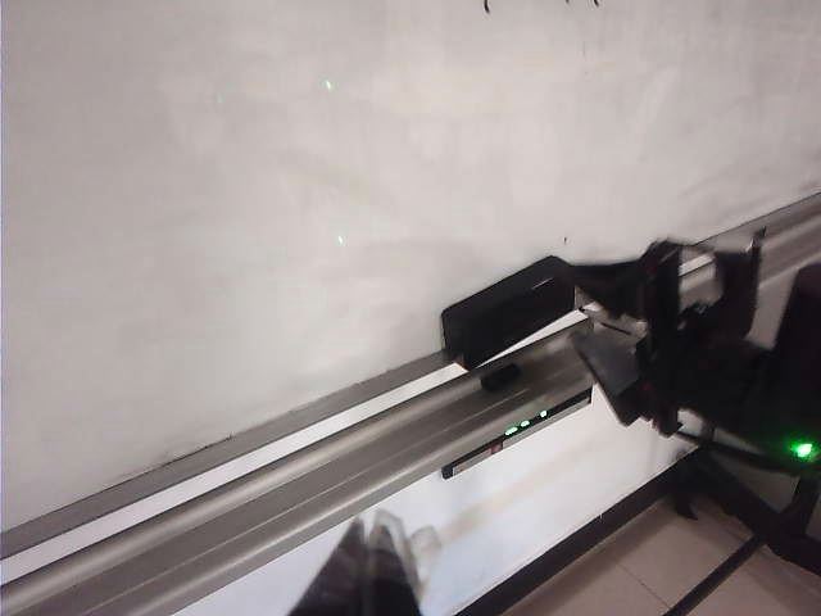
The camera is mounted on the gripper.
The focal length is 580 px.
How much does the wrist need to advance for the fingertips to be even with the whiteboard at 254,191? Looks like 26.7 cm.
In this picture, the whiteboard at 254,191 is left of the gripper or right? Left!
